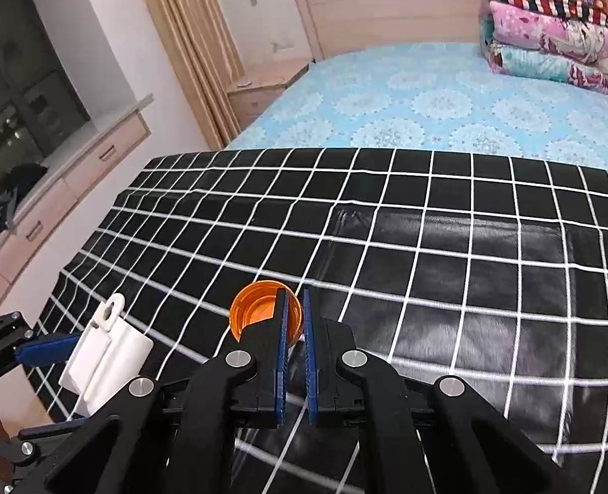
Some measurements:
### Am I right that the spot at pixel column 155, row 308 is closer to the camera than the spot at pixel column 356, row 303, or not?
No.

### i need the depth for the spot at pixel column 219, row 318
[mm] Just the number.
285

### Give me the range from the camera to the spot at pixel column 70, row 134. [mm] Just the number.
1611

